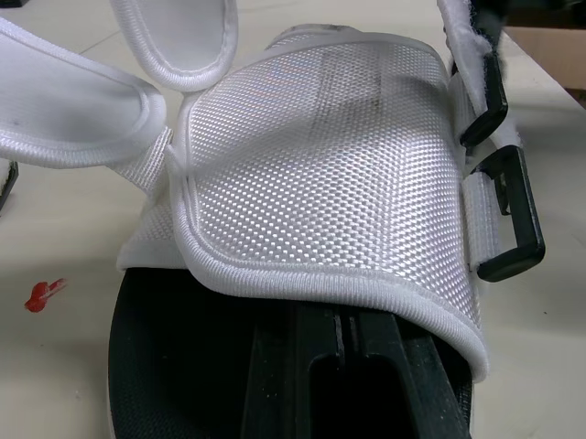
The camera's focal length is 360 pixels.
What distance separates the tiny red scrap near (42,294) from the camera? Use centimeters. 11.9
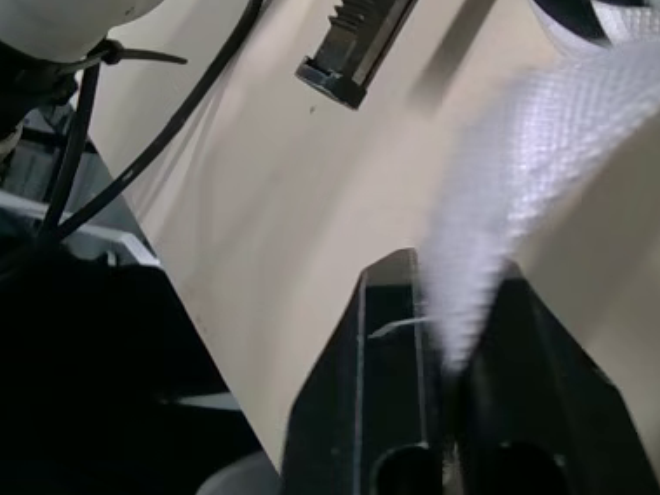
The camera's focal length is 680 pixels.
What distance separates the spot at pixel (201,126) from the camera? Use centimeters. 27.1
